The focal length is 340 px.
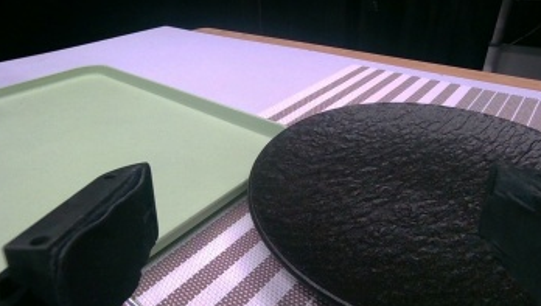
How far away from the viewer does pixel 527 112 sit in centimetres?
30.2

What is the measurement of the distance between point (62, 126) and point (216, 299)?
0.875ft

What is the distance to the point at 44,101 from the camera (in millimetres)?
403

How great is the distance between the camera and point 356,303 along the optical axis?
0.13 metres

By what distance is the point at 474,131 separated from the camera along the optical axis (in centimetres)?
24.4

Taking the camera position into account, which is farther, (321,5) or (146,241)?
(321,5)

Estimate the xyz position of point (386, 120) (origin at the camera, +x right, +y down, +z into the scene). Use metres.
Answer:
(0.094, -0.026, 0.269)

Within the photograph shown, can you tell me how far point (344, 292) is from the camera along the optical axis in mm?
136

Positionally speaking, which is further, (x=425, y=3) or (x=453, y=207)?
(x=425, y=3)

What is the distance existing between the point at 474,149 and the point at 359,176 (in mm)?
88

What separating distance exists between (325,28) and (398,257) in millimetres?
1610

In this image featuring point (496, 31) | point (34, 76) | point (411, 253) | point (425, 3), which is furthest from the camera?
point (425, 3)

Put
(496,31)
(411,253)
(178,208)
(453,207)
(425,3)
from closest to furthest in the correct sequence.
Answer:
(411,253) → (453,207) → (178,208) → (496,31) → (425,3)

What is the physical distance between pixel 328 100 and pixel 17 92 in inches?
15.00

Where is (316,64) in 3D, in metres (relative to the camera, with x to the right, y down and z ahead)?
(0.064, -0.122, 0.462)

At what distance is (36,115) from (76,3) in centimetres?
51.2

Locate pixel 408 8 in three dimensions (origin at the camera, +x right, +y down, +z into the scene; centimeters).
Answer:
(68.8, -72.2, 164.5)

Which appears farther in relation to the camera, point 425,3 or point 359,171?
point 425,3

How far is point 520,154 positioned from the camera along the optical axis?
8.58 inches

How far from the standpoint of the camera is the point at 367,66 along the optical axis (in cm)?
44.4

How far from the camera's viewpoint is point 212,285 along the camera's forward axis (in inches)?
6.72

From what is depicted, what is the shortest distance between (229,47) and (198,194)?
0.39m

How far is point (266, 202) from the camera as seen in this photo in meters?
0.19
